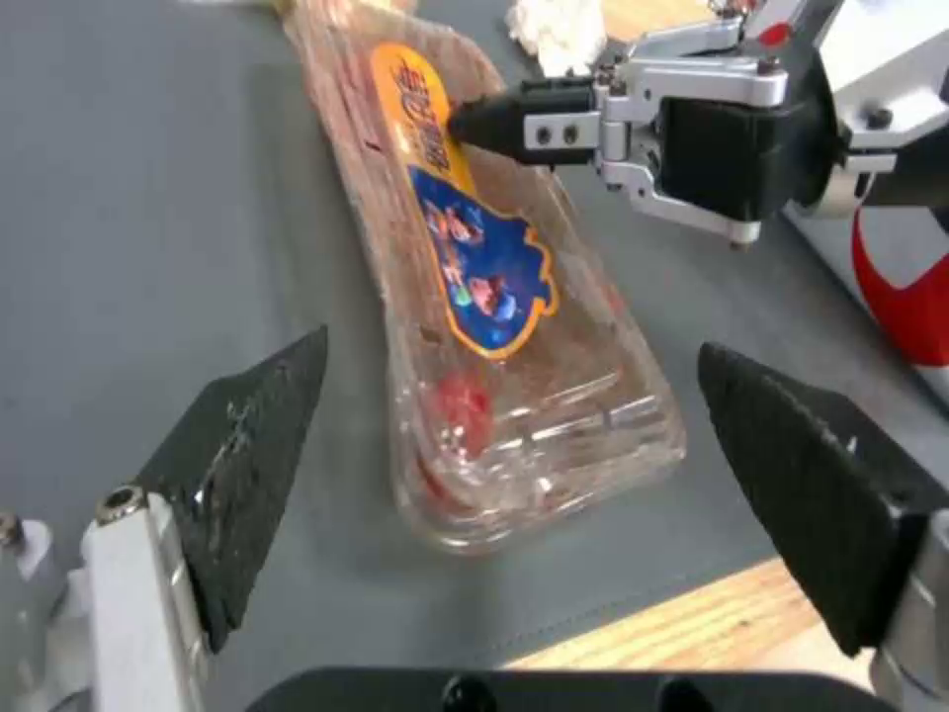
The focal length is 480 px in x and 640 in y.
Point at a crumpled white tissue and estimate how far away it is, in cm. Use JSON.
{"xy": [554, 30], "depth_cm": 34.8}
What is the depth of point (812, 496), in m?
0.086
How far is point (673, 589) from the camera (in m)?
0.171
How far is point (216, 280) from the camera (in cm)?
16.3
